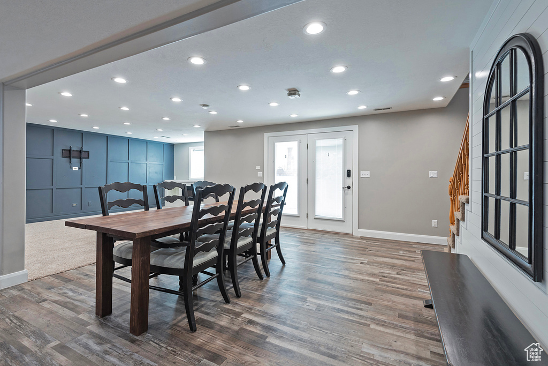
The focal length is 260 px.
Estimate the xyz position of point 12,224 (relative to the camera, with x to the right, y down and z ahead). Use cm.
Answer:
(-264, 42, 263)

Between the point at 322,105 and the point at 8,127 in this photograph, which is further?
the point at 322,105

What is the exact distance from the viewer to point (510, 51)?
134cm

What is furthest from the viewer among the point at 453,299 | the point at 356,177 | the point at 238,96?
the point at 356,177

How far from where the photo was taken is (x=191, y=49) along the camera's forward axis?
2271 millimetres

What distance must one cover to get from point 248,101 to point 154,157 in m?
6.01

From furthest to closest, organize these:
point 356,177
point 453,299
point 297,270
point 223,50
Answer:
point 356,177 > point 297,270 > point 223,50 > point 453,299

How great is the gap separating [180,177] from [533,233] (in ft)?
30.2

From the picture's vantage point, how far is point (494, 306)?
1.35 meters

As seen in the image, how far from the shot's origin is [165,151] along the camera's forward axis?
902 cm

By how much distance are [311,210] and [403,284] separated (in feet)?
8.93

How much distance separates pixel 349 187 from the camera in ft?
16.0

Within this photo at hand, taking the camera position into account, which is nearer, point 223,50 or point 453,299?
point 453,299

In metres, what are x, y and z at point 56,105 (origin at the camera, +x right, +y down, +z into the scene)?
(-3.52, -1.25, 4.23)

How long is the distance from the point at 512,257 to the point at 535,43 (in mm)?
976

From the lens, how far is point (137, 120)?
5316mm

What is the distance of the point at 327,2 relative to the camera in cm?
166

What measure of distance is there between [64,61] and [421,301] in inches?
145

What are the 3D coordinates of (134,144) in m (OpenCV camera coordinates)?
(-4.31, -1.19, 8.04)

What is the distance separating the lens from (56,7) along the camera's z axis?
1.57m

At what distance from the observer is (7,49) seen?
2041 mm

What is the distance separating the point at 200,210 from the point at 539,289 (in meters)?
1.90

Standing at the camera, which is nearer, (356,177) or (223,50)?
(223,50)
